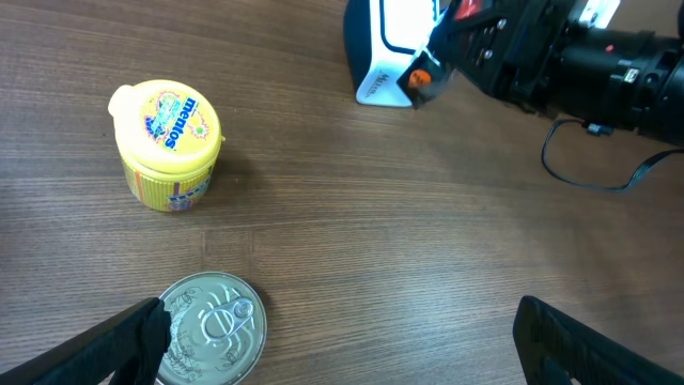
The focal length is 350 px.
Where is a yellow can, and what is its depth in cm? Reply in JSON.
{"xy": [167, 126], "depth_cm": 18.3}
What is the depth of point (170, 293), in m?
0.22
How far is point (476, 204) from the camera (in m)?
0.41
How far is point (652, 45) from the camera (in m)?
0.20
